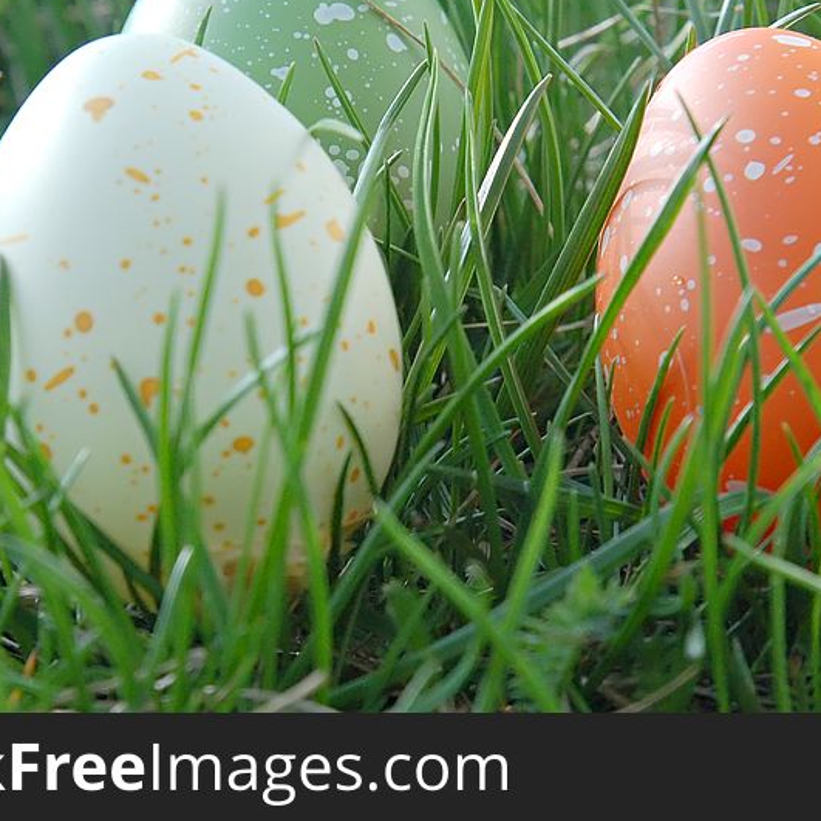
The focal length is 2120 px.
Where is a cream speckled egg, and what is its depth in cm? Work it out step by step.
Pixel: (144, 285)
Opposite edges: (65, 62), (297, 568)
Apparent span = √((297 - 65)² + (568 - 62)²) = 557 px
Real span ≈ 5.3 cm
Depth = focal length × real span / apparent span = 2120 × 5.3 / 557 = 20.2 cm
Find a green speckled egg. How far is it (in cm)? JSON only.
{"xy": [305, 3], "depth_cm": 25.4}
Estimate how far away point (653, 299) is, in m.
0.22
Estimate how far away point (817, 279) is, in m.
0.21
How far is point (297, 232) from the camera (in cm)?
20.5
